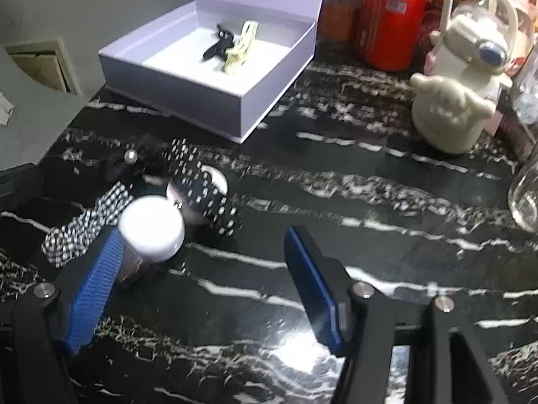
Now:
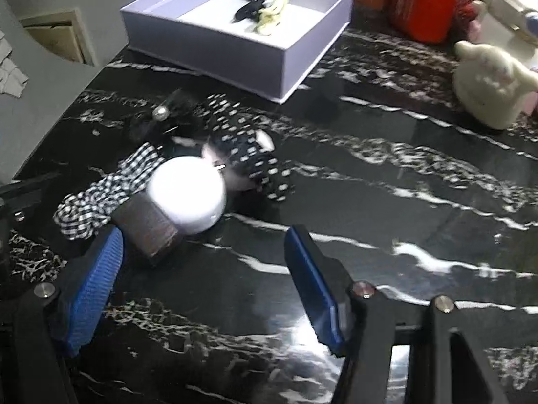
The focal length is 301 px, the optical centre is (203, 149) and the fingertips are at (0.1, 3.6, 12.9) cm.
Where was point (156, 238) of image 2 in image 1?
[127, 265]
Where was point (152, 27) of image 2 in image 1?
[125, 70]
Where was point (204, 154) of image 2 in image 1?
[168, 193]
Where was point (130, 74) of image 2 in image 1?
[107, 114]
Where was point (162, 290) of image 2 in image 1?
[132, 310]
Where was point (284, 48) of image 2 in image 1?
[240, 94]
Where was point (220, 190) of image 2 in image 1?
[180, 225]
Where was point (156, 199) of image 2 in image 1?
[126, 232]
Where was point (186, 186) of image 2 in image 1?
[154, 218]
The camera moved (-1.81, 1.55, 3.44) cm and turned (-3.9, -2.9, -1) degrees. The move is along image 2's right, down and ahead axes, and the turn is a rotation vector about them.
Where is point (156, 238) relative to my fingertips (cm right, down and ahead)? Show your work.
In image 1: (127, 265)
Lens distortion: too large to triangulate
Estimated depth ≈ 16.5 cm
Right of the camera ≈ -2.7 cm
Down from the camera ≈ 5.1 cm
Offset = (right, down, depth) - fingertips = (-2.7, 5.1, 16.5) - (0.1, 3.6, 12.9) = (-2.8, 1.5, 3.6) cm
Is that point where the fingertips would close? no
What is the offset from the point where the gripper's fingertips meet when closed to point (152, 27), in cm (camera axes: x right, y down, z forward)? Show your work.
In image 1: (125, 70)
Lens distortion: too large to triangulate
Estimated depth ≈ 32.2 cm
Right of the camera ≈ -5.9 cm
Down from the camera ≈ -14.1 cm
Offset = (right, down, depth) - fingertips = (-5.9, -14.1, 32.2) - (0.1, 3.6, 12.9) = (-6.0, -17.7, 19.3) cm
Is that point where the fingertips would close? no
